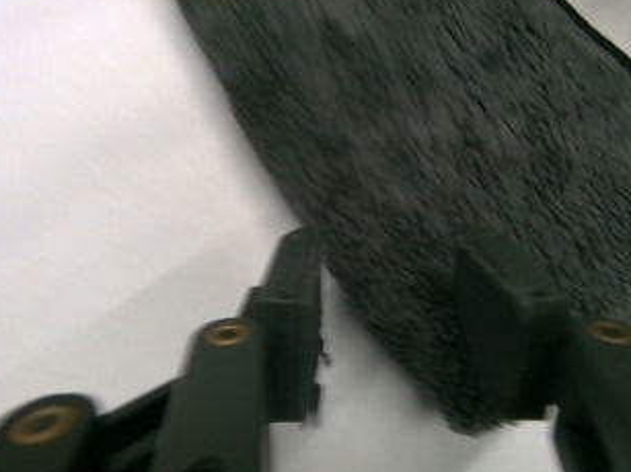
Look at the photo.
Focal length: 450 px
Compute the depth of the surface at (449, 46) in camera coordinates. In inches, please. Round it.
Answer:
approximately 6 inches
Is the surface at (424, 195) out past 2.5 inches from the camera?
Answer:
yep
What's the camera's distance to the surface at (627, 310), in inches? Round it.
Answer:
approximately 4 inches
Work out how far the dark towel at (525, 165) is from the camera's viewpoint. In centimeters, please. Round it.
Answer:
approximately 14 centimeters
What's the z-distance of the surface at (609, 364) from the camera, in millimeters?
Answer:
approximately 60 millimeters
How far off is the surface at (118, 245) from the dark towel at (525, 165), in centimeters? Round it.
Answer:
approximately 13 centimeters
